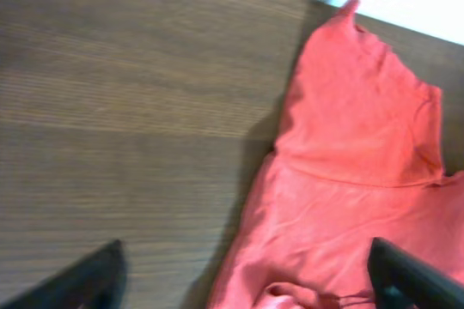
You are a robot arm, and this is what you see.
how far ahead of the gripper tips is the T-shirt located at <352, 184> along its axis
Tell me briefly. -> 6.5 in from the fingertips.
You're trying to reach the T-shirt located at <352, 184>. Move left or right? Answer in a sentence. -> For the T-shirt located at <352, 184>, it's right.
